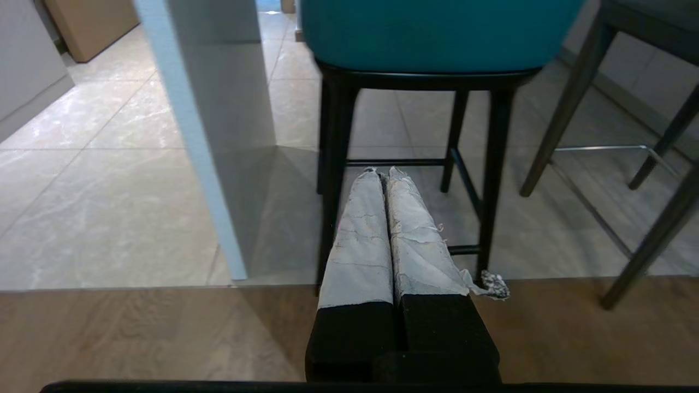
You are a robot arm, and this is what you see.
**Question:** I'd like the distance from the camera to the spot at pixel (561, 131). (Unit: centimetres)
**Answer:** The camera is separated from the spot at pixel (561, 131) by 102.3 centimeters.

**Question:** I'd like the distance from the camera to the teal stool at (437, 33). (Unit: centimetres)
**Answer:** The camera is separated from the teal stool at (437, 33) by 47.1 centimeters.

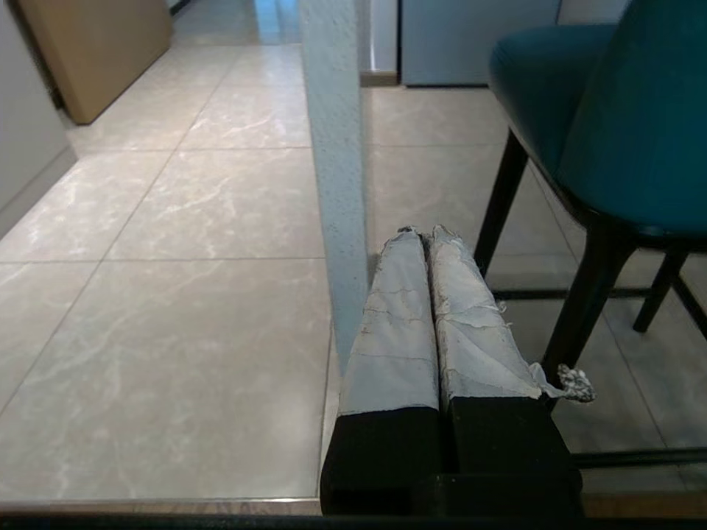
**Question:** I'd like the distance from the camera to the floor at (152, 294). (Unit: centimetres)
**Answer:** The camera is separated from the floor at (152, 294) by 121.0 centimeters.

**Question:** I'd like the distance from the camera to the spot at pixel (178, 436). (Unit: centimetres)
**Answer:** The camera is separated from the spot at pixel (178, 436) by 91.0 centimeters.

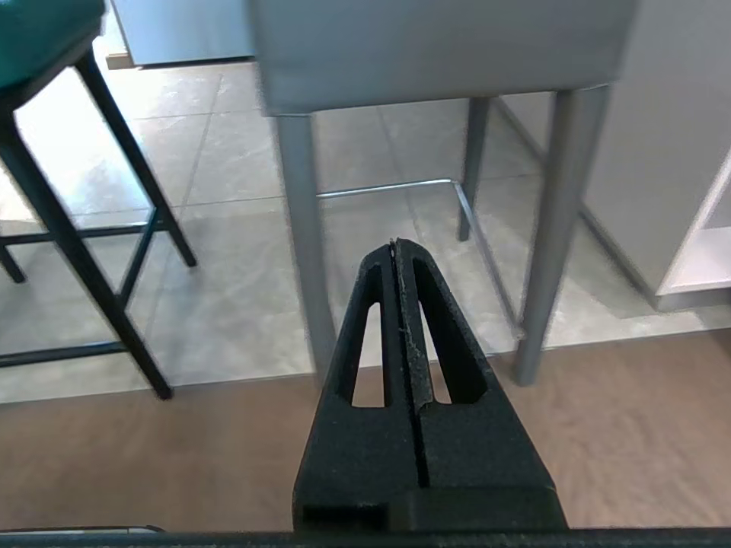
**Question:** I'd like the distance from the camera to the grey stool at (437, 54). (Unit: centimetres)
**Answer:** The camera is separated from the grey stool at (437, 54) by 50.9 centimeters.

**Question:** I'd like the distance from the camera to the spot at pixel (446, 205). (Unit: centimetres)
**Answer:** The camera is separated from the spot at pixel (446, 205) by 137.3 centimeters.

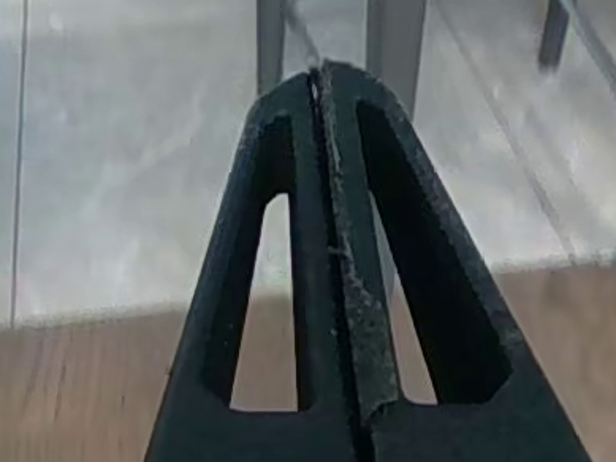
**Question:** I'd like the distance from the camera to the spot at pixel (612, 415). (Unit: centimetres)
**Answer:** The camera is separated from the spot at pixel (612, 415) by 106.3 centimeters.

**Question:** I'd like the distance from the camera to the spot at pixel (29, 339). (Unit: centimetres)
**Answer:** The camera is separated from the spot at pixel (29, 339) by 110.1 centimeters.

